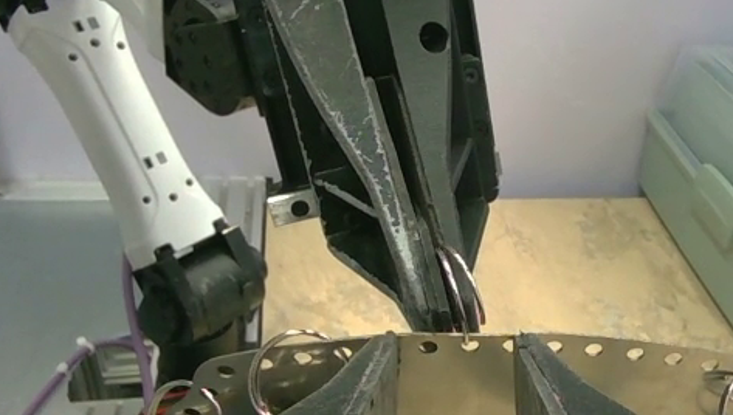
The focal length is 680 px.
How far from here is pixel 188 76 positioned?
0.35 m

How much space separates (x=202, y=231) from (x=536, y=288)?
1.223 ft

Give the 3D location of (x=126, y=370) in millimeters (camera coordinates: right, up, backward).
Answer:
(-200, -138, -603)

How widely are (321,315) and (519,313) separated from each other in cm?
20.2

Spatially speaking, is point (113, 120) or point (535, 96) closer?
point (113, 120)

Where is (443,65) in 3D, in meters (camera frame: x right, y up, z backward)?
(0.021, 0.038, -0.181)

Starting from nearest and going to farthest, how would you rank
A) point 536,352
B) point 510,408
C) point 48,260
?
point 536,352 < point 510,408 < point 48,260

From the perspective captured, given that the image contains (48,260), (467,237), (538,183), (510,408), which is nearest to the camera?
(510,408)

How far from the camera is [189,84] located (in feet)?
1.14

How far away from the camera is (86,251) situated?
0.73 m

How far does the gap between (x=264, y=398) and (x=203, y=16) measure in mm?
218

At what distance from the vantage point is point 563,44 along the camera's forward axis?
0.77 m

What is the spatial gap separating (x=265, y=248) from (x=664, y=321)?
0.44 metres

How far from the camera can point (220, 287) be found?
0.52 m

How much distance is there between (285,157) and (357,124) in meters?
0.06

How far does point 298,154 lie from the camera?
224 millimetres

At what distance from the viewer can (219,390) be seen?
157mm

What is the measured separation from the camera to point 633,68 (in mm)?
799

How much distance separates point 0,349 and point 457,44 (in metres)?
0.57

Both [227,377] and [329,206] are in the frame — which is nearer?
[227,377]

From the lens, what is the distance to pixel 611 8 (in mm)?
752

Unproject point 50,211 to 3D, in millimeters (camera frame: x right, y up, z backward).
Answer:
(-337, -4, -783)

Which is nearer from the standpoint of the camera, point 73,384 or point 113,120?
point 113,120
